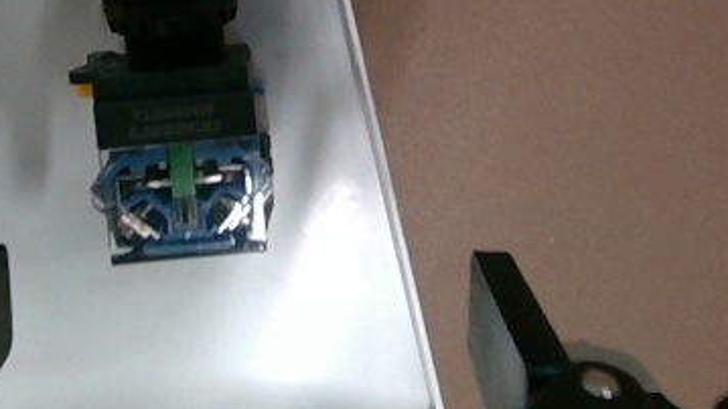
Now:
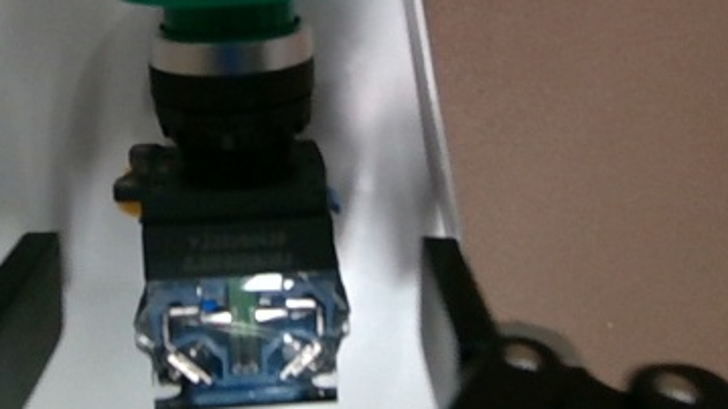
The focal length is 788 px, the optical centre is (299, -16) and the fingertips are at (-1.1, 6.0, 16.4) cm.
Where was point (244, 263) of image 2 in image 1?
[180, 131]
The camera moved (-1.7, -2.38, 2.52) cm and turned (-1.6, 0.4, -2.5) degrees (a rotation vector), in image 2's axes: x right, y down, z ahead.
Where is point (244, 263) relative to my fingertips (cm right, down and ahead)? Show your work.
Match in image 1: (180, 131)
Lens distortion: small
Without the rotation = (180, 131) rotated by (1.6, -0.4, 2.5) degrees = (169, 103)
Shift in y = 103 − 263 = -160 px
Pixels from centre = 103 − (-16) = 119 px
Depth = (focal length × move down − pixels from centre × move ahead) / shift = (788 × (-2.38) − 119 × 2.52) / (-160) = (-1875.44 − 299.88) / (-160) = -2175.32 / (-160) = 13.6 cm
Right of the camera = (x − centre x) × depth / focal length = (244 − 299) × 13.6 / 788 = -0.9 cm
Down from the camera = (y − centre y) × depth / focal length = (263 − (-16)) × 13.6 / 788 = 4.8 cm
Offset = (right, down, depth) − fingertips = (-0.9, 4.8, 13.6) − (-1.1, 6.0, 16.4) = (0.2, -1.2, -2.8) cm
Between the fingers? maybe
